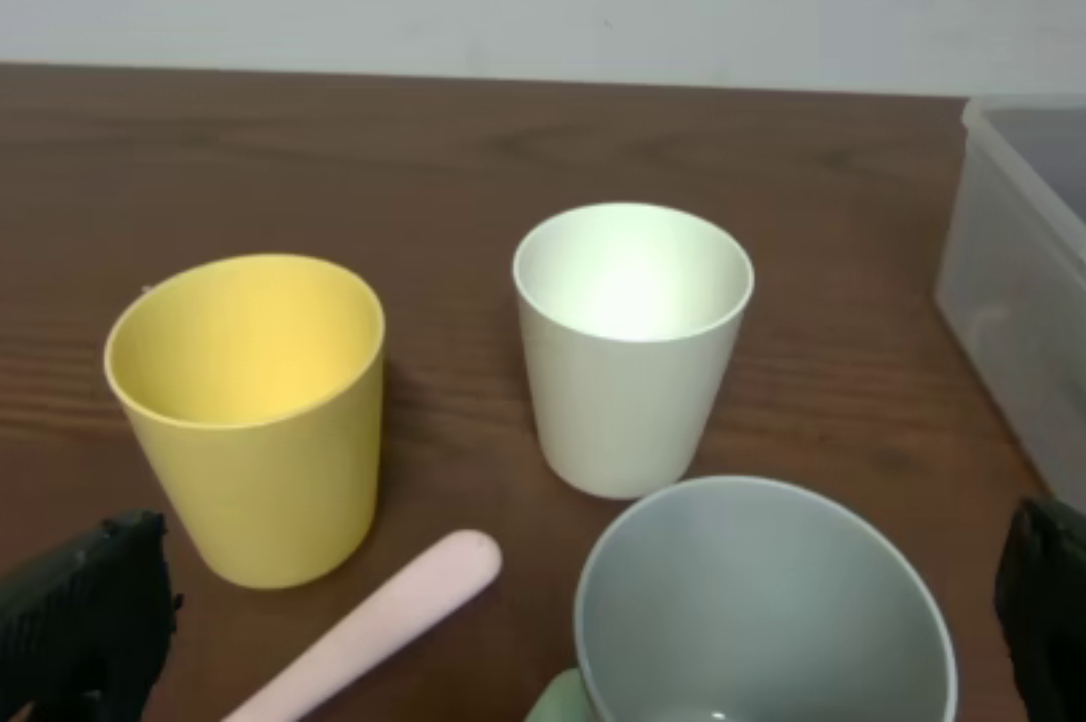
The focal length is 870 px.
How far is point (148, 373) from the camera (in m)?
0.252
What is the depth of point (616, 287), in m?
0.318
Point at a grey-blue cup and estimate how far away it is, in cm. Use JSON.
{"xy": [755, 611], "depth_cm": 21.9}
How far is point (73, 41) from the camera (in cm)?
59.0
